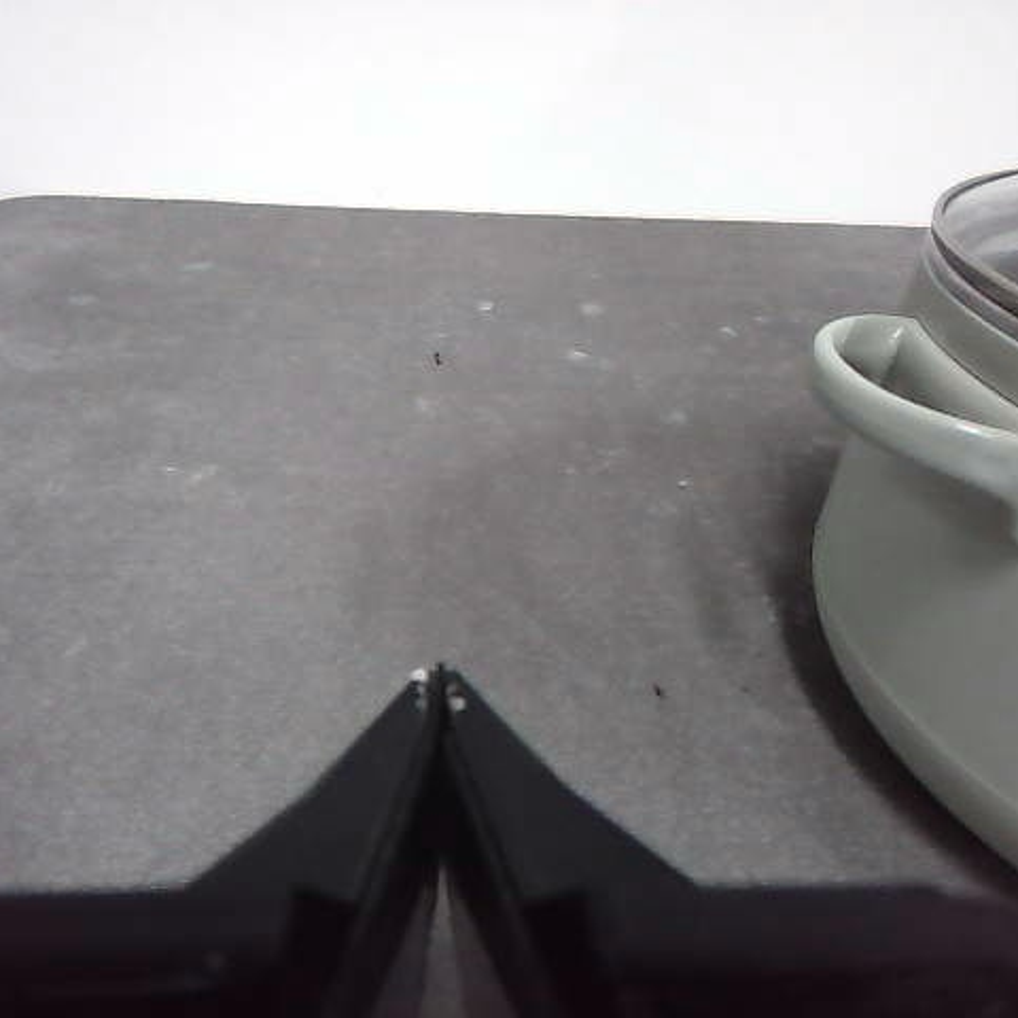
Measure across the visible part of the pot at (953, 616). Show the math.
Real span ≈ 18.0 cm
Edge pixels: (956, 185), (956, 817)
Apparent span = 817 - 185 = 632 px
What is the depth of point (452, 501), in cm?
39.5
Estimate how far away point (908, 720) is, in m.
0.251
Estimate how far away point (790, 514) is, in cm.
39.6
